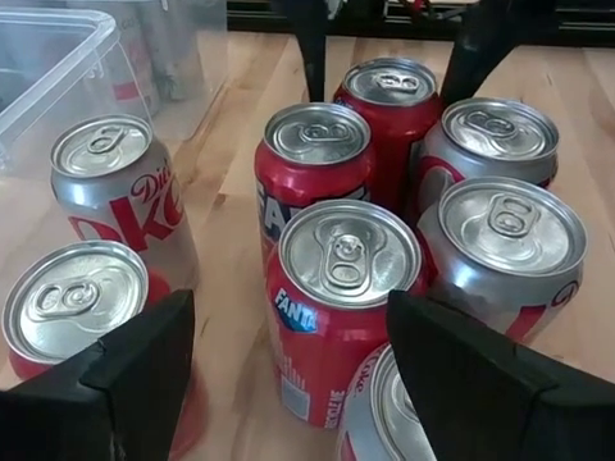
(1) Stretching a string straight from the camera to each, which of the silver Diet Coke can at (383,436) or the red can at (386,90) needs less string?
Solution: the silver Diet Coke can
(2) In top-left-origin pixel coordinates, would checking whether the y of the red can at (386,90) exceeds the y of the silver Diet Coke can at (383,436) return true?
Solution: no
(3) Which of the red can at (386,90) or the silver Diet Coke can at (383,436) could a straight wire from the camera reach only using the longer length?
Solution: the red can
